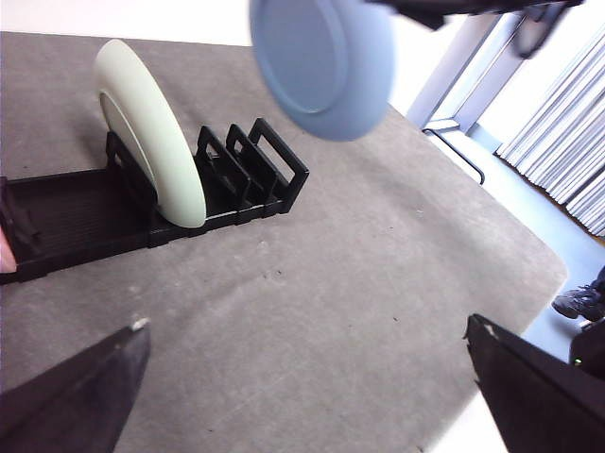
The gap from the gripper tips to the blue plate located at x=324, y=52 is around 27.6 cm.
